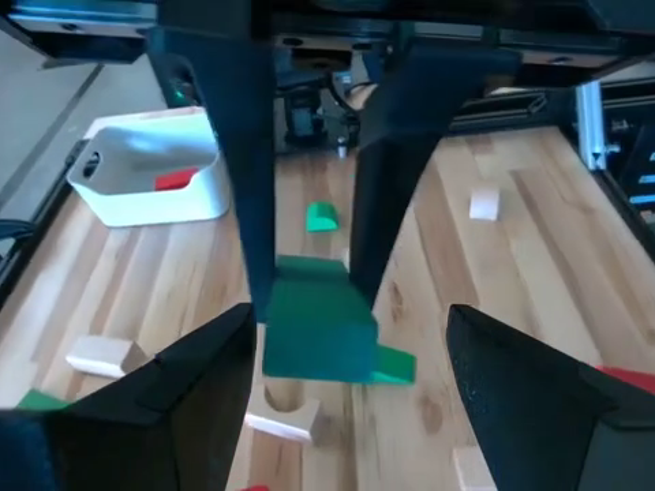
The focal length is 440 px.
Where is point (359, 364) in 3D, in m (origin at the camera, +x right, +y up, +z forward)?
(0.007, -0.025, 0.092)

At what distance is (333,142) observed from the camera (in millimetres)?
640

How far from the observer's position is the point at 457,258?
19.24 inches

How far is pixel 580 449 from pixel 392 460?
1.055 ft

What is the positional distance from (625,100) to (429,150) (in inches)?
26.28

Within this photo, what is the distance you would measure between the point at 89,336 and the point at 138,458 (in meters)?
0.452

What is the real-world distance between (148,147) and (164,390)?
663 mm

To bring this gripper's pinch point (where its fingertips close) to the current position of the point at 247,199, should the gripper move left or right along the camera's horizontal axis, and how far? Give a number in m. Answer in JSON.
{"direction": "left", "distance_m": 0.029}

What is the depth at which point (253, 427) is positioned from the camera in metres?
0.379

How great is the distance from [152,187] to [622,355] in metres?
0.603

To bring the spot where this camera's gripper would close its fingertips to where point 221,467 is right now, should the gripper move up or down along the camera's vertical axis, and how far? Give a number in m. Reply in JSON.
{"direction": "down", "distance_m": 0.019}

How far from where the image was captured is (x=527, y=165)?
0.584m

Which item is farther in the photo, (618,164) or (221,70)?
(618,164)

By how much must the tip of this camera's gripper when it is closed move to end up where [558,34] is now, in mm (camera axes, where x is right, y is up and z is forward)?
(54, 77, 10)

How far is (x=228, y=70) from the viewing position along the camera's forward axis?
0.327 ft

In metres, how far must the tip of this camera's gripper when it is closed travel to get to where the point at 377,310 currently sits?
0.349

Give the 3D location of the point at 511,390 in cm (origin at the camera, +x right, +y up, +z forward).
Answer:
(3.3, -2.6, 8.0)

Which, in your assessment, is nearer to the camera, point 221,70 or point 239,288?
point 221,70

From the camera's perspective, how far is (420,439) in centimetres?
36.0

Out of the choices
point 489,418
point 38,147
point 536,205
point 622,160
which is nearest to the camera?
point 489,418

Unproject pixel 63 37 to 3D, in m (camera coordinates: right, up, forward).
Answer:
(-0.082, 0.064, 0.134)

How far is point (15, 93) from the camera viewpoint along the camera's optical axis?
9.900 ft

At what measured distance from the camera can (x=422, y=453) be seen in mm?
352

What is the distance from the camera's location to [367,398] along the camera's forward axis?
15.32 inches

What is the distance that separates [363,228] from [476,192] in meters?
0.450

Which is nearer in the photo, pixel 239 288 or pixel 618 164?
pixel 239 288

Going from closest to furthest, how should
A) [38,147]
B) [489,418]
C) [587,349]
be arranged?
1. [489,418]
2. [587,349]
3. [38,147]
